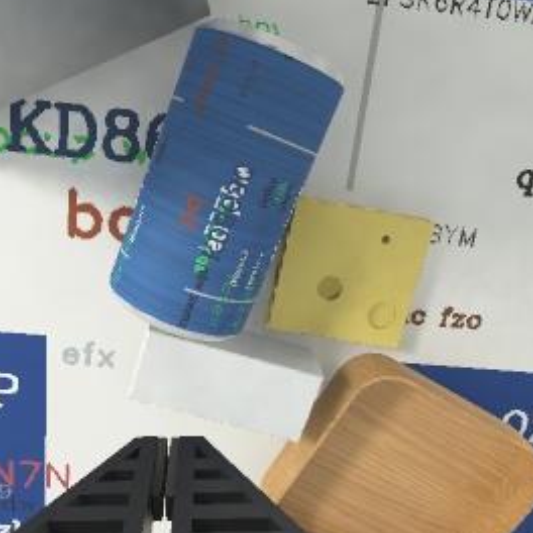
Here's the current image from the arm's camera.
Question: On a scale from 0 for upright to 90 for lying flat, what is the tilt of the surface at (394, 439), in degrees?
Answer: 90

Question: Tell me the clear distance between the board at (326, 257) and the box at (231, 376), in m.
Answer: 0.008

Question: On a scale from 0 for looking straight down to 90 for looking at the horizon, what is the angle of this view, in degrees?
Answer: 17

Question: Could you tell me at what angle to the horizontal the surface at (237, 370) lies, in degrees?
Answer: 0

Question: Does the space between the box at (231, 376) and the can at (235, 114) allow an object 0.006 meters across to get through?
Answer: yes

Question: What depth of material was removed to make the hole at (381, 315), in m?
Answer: 0.003

